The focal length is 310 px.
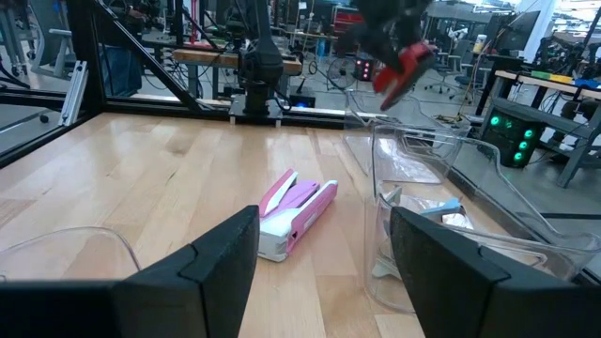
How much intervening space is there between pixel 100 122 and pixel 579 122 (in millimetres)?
3676

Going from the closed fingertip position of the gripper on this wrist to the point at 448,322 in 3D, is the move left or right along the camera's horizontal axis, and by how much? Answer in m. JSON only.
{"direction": "right", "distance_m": 0.025}

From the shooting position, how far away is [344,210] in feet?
1.396

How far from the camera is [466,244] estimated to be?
7.5 centimetres

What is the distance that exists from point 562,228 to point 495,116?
5.110ft

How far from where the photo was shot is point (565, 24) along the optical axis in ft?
10.752

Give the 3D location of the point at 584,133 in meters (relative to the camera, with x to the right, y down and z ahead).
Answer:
(2.317, -0.276, 2.447)

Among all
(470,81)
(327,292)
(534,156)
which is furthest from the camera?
(470,81)

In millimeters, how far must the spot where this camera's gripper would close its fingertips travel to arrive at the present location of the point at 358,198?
361

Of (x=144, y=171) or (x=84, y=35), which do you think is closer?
(x=144, y=171)

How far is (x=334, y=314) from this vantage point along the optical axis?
268mm

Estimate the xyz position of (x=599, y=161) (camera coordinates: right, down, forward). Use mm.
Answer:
(2782, -54, 2794)

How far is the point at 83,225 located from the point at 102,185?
0.092 metres

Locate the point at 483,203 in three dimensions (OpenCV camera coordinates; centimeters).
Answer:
(28.9, 5.6, 47.5)

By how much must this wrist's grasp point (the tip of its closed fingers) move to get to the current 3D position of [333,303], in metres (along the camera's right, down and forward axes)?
(0.021, 0.107, 0.171)

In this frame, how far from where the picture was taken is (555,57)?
3.098 m

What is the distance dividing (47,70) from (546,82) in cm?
432.6

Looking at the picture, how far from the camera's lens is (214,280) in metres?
0.063

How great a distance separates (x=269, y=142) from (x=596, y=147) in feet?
10.550

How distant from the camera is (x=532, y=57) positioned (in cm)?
346.2

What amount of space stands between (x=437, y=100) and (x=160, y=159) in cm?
466.0

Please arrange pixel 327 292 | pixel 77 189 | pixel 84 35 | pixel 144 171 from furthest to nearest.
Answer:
1. pixel 84 35
2. pixel 144 171
3. pixel 77 189
4. pixel 327 292

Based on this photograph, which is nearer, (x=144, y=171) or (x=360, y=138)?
(x=144, y=171)

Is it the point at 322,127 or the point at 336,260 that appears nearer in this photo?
the point at 336,260

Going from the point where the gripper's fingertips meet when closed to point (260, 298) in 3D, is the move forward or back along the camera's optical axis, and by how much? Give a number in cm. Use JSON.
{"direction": "forward", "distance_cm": 16.7}

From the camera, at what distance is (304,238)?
36.1cm

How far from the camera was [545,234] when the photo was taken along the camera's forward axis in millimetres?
403
